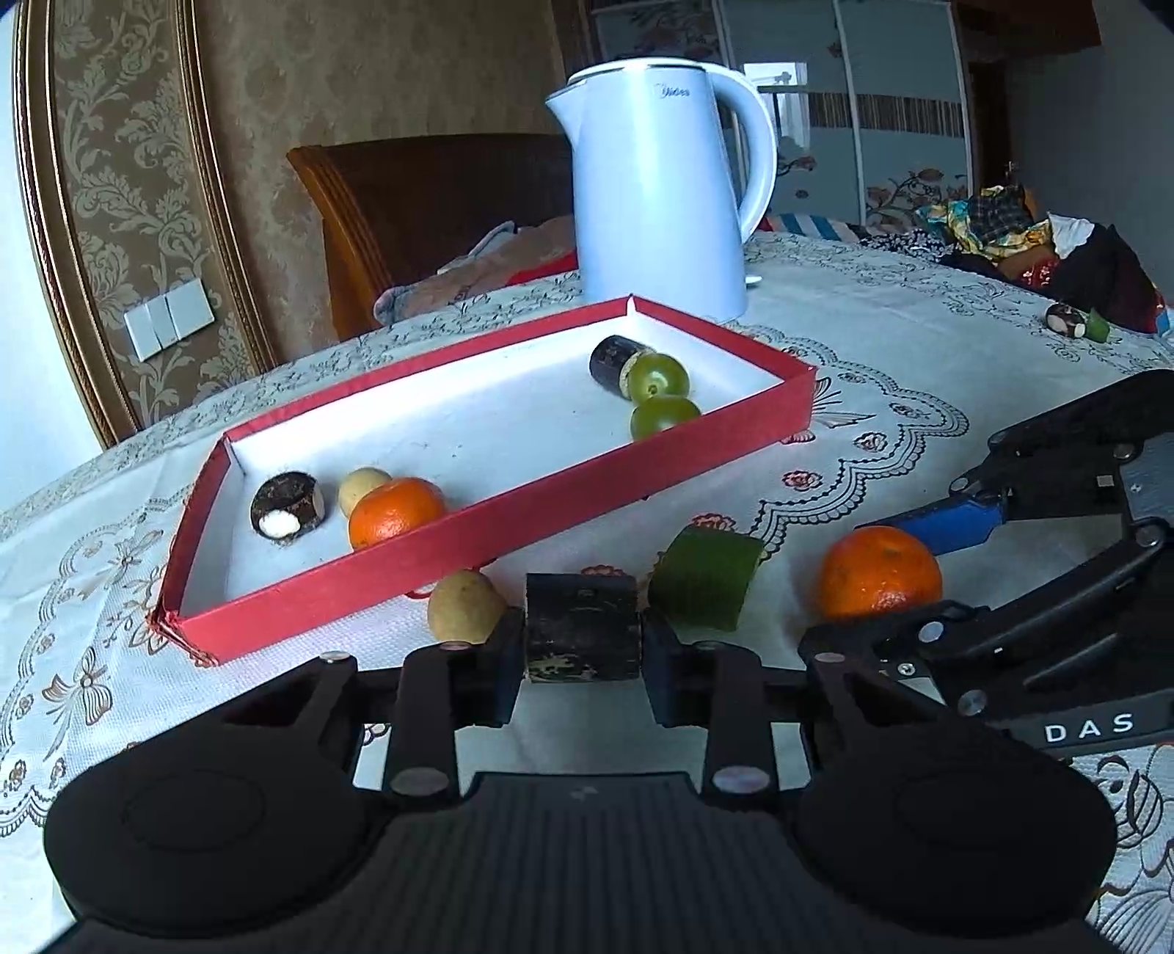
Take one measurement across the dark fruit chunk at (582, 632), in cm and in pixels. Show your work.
True size ≈ 3.0 cm
Edge pixels: (582, 574), (582, 681)
Size in pixels = 681 - 574 = 107 px
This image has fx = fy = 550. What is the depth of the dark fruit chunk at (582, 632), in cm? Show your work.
Depth = focal length × true size / size in pixels = 550 × 3.0 / 107 = 15.4 cm
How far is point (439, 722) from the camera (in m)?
0.074
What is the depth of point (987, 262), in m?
0.965
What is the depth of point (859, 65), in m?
2.231
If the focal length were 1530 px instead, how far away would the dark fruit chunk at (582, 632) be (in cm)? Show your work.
Depth = focal length × true size / size in pixels = 1530 × 3.0 / 107 = 42.9 cm
